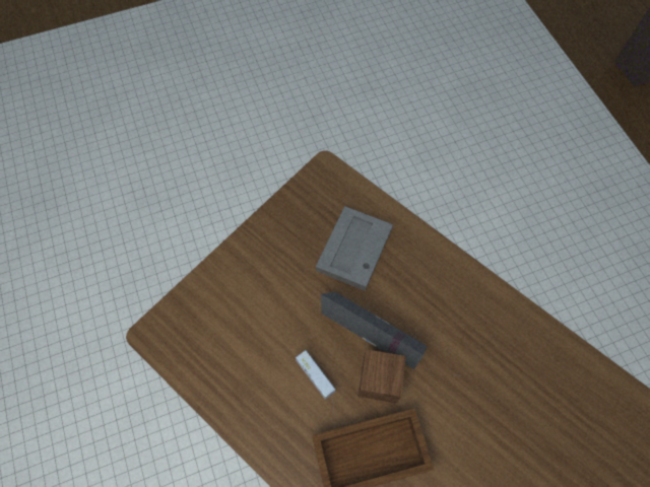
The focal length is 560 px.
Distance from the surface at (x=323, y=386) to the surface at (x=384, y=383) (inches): 2.5
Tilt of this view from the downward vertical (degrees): 25
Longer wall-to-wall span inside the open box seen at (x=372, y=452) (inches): 3.5
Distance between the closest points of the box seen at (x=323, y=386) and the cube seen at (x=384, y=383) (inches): 0.9
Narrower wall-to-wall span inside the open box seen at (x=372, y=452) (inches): 1.7
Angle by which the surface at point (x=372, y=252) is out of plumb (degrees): 90
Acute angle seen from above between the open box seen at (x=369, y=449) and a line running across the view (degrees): 14
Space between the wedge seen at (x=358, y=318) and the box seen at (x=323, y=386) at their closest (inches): 1.8
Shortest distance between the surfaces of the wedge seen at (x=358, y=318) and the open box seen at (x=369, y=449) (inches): 1.7
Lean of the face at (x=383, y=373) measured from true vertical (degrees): 90
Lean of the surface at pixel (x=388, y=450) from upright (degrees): 90
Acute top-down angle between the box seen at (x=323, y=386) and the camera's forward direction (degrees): 37
